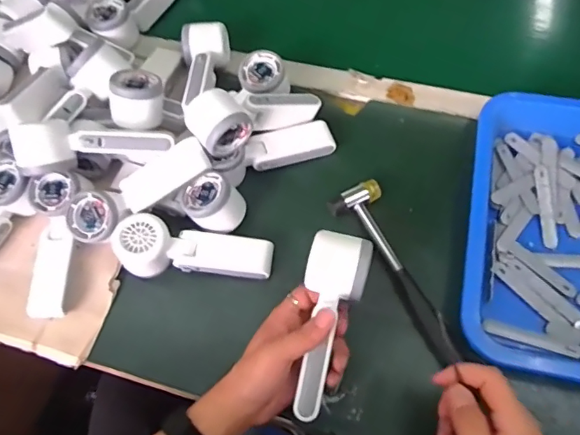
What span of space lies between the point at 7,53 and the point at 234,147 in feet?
1.324

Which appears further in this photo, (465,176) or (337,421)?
(465,176)

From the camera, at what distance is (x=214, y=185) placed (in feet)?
1.798

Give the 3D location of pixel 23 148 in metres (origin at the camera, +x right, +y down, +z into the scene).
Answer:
(-0.292, -0.075, 0.545)

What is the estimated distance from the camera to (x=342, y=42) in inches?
34.96

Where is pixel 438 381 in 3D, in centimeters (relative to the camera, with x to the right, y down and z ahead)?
(12.4, 13.6, 40.6)

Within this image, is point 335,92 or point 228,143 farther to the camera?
point 335,92

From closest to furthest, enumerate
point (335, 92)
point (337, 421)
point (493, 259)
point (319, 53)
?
point (337, 421)
point (493, 259)
point (335, 92)
point (319, 53)

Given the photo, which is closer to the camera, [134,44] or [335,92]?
[335,92]

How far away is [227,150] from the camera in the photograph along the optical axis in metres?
0.560

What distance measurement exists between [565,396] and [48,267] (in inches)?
22.32

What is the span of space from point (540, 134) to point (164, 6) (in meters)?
0.569

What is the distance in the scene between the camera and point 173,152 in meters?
0.534

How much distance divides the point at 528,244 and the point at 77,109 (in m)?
0.546

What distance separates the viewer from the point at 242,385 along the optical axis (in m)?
0.436

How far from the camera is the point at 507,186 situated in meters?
0.554

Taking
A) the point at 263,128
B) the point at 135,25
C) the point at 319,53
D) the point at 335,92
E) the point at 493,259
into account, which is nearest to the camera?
the point at 493,259

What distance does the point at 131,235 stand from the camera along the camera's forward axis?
1.730 feet

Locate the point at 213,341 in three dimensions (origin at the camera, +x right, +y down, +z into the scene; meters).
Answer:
(-0.085, 0.137, 0.547)

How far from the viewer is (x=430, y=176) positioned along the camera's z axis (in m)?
0.589

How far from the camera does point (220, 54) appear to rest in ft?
2.149

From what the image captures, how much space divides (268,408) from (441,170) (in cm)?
33.8

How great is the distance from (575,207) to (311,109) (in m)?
0.325
